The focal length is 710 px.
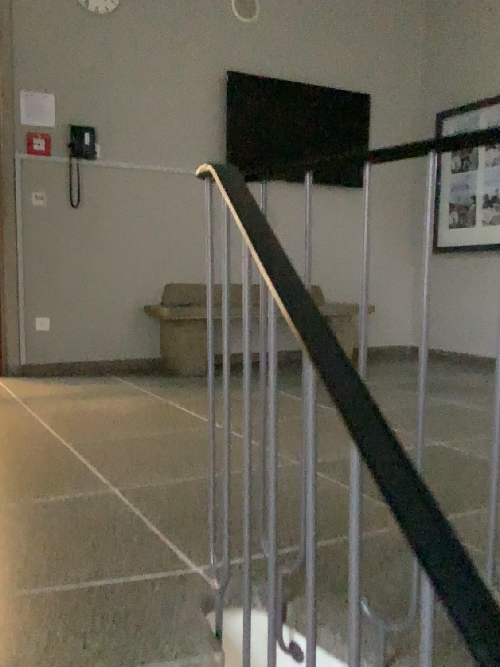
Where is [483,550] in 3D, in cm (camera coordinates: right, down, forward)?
(58, 54, 172)

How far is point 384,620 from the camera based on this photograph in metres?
1.43

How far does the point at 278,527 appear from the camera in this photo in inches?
68.9

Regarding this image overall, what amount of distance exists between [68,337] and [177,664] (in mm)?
3748

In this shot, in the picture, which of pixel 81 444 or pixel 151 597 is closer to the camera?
pixel 151 597

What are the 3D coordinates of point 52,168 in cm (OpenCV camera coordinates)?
(-130, -108, 468)

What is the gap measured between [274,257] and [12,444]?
2078 millimetres

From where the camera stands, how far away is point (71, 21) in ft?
15.3

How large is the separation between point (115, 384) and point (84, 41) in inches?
89.7

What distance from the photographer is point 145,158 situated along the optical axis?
501cm

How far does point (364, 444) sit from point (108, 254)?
438 cm

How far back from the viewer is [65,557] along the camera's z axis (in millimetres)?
1706

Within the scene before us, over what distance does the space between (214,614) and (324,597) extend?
0.25 meters

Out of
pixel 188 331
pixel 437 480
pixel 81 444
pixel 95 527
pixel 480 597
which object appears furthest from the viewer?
pixel 188 331

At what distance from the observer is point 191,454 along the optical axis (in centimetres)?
267

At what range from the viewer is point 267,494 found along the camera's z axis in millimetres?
1139

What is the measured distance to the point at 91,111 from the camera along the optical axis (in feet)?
15.7

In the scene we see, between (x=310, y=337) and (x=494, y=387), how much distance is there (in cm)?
39

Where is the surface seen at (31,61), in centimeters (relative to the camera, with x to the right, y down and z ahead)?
(-139, -173, 457)

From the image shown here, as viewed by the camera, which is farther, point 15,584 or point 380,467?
point 15,584

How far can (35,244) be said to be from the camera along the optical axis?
4.68m

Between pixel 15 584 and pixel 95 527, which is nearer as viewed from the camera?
pixel 15 584

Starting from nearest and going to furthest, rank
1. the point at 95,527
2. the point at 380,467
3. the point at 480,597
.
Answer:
1. the point at 480,597
2. the point at 380,467
3. the point at 95,527
